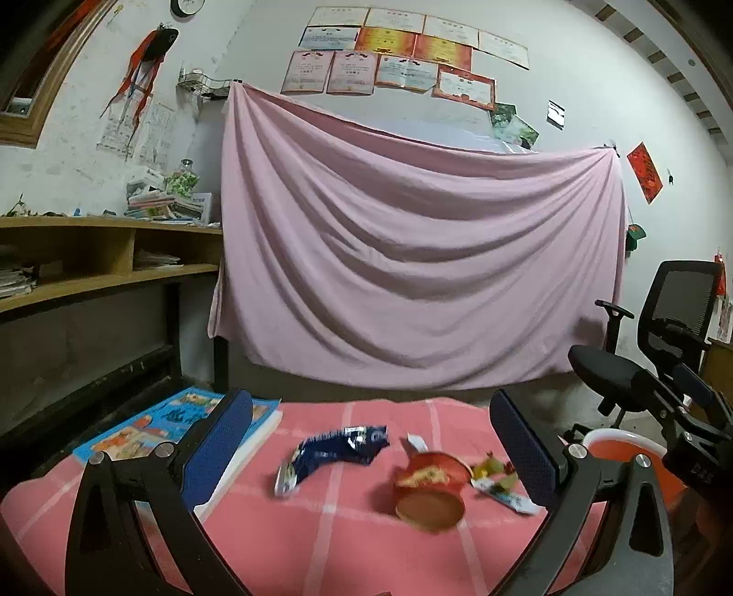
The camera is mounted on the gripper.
How far off is the surface at (399, 334) from whoever took this picture? Use a full sentence.
The z-distance from the camera to the surface at (399, 334) is 101.2 cm.
Please estimate how far the surface at (379, 392) lies from the surface at (404, 258). Use a full sentence.
Taking depth into account, the surface at (379, 392) and the surface at (404, 258) are 53.6 cm apart.
Of the surface at (479, 109) and the surface at (187, 350), which sits deeper in the scene? Use a full sentence.
As for the surface at (479, 109) and the surface at (187, 350), the farther away is the surface at (187, 350).
Does the surface at (429, 467) lie farther from the camera than the surface at (354, 395)?
no
